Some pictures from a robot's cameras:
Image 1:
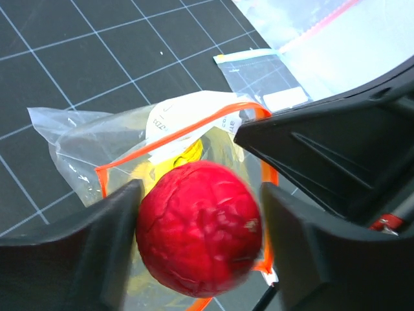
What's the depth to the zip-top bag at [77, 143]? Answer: In this image, the depth of the zip-top bag at [77, 143] is roughly 13.5 inches.
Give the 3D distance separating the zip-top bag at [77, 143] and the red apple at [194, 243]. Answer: Measured in 3D, the distance from the zip-top bag at [77, 143] to the red apple at [194, 243] is 11.8 inches.
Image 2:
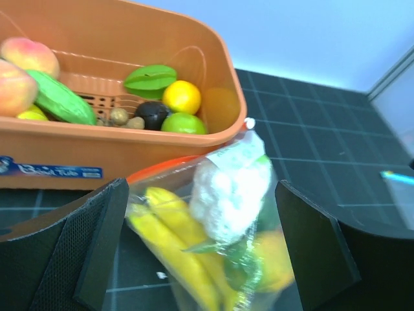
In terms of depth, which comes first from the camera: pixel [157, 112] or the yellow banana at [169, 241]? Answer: Depth-wise, of pixel [157, 112] and the yellow banana at [169, 241], the nearer is the yellow banana at [169, 241].
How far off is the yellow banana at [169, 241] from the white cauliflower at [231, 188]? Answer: The distance from the white cauliflower at [231, 188] to the yellow banana at [169, 241] is 3.5 inches.
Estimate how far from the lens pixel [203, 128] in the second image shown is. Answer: In camera coordinates, pixel [203, 128] in the second image shown has a depth of 15.3 inches.
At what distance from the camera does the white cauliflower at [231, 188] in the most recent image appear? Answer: From the look of it, the white cauliflower at [231, 188] in the most recent image is 9.9 inches from the camera.
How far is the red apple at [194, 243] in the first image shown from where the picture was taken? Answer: From where the picture was taken, the red apple at [194, 243] in the first image shown is about 4.1 inches away.
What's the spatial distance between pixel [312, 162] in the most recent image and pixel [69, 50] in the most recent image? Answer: The Euclidean distance from pixel [312, 162] in the most recent image to pixel [69, 50] in the most recent image measures 20.4 inches.
